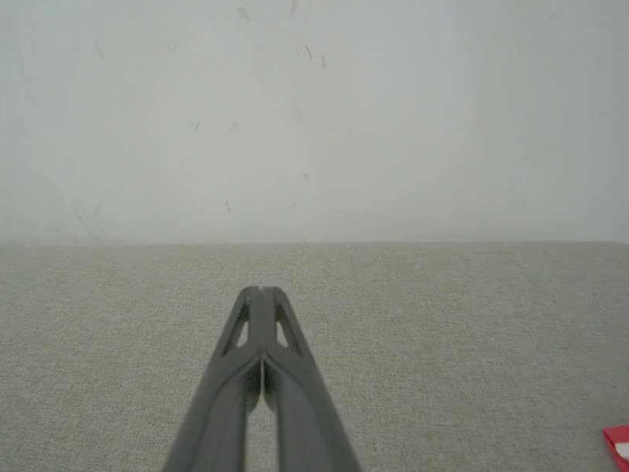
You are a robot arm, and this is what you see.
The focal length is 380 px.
* **pixel (326, 360) camera range:** 28.1 centimetres
* **pixel (97, 17) camera range:** 46.3 centimetres
* **pixel (106, 141) camera range:** 54.4 centimetres
* **pixel (390, 84) camera range:** 51.3 centimetres
* **pixel (8, 213) camera range:** 60.5 centimetres
* **pixel (452, 197) camera range:** 59.3 centimetres
